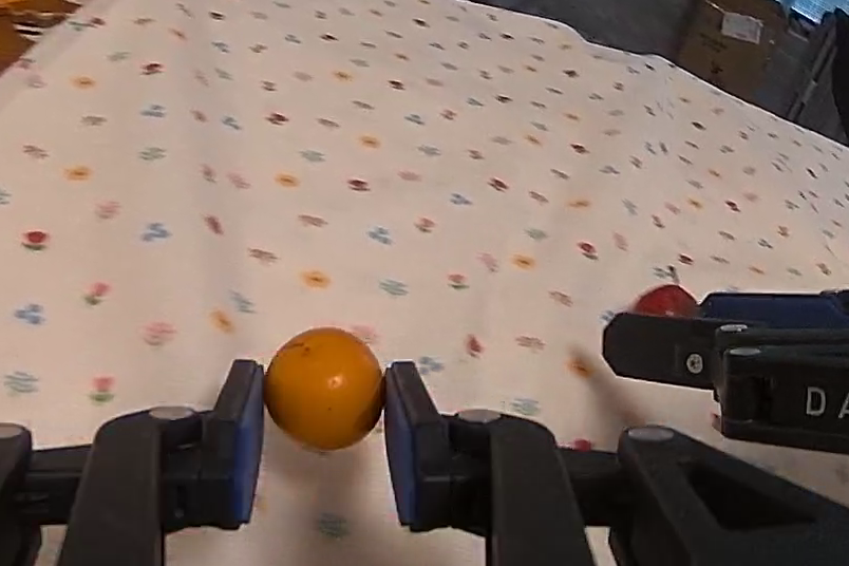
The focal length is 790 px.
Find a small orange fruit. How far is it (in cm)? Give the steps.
Location: (323, 403)
Opposite edges: (323, 327), (323, 451)
Size in pixels = 451 - 327 = 124 px
Physical size ≈ 2.4 cm
Distance = focal length * physical size / size in pixels = 790 * 2.4 / 124 = 15.3 cm
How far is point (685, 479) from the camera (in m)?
0.081
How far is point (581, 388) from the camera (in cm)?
22.3
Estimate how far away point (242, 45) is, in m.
0.344
